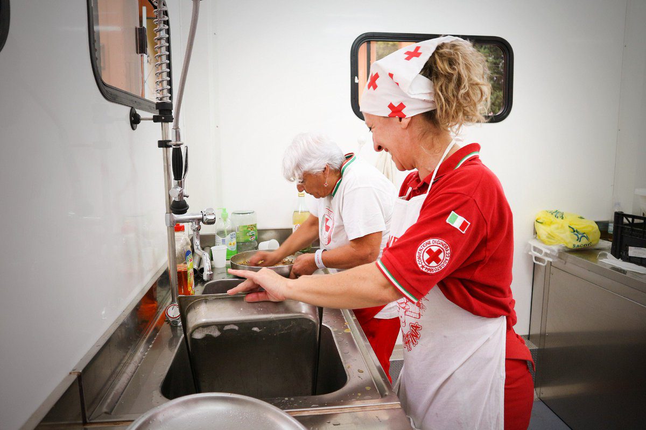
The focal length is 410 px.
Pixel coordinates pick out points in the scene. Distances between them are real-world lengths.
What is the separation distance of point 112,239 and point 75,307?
294mm

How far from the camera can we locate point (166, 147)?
4.29ft

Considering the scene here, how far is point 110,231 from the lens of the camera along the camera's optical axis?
1.17m

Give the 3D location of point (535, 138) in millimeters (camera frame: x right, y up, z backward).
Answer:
(1659, 594, -3211)

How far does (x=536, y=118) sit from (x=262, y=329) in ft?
9.37

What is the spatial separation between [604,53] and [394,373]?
2.92 metres

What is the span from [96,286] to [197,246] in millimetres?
387

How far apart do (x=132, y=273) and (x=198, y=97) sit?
5.83 feet

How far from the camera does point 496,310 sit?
3.76 feet

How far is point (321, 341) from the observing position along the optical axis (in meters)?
1.44

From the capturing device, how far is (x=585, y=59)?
3154 millimetres

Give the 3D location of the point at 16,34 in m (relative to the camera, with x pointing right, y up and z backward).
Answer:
(-0.54, 0.32, -0.73)

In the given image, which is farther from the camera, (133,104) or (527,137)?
(527,137)

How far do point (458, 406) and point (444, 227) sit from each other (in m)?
0.58

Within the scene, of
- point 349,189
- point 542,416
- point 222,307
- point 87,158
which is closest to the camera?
point 87,158

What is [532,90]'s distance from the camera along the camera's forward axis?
3.16 meters

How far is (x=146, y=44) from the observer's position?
1.52 metres

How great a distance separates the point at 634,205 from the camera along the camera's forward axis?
3047 mm

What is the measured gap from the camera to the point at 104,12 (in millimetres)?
1203

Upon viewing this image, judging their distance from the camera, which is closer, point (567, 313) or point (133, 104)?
point (133, 104)

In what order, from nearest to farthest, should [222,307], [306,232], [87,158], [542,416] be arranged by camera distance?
[87,158] → [222,307] → [306,232] → [542,416]

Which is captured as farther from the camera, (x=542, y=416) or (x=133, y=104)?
(x=542, y=416)

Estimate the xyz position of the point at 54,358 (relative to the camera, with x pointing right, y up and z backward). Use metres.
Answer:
(-0.55, -0.29, -0.84)
